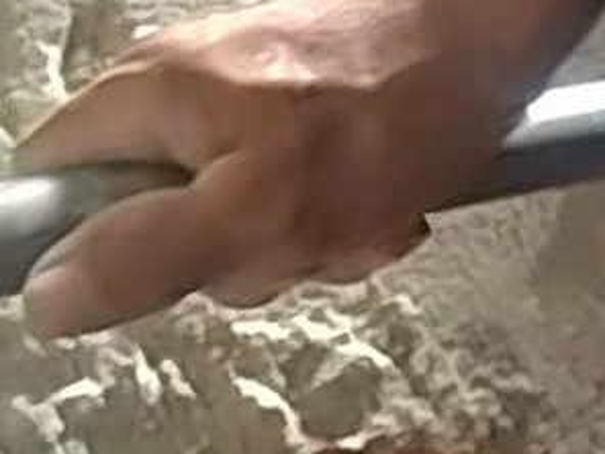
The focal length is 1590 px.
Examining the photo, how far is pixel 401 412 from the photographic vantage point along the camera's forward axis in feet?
1.713

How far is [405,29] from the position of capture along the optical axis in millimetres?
348

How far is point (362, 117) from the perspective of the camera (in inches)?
13.62

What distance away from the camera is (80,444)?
20.08 inches

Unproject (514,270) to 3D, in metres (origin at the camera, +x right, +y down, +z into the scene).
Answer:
(0.070, 0.014, 0.531)

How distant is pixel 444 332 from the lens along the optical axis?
527 mm

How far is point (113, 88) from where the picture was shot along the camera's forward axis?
0.361 meters

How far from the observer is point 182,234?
0.347m

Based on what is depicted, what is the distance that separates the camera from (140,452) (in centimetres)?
51.6

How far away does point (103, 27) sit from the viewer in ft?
1.741
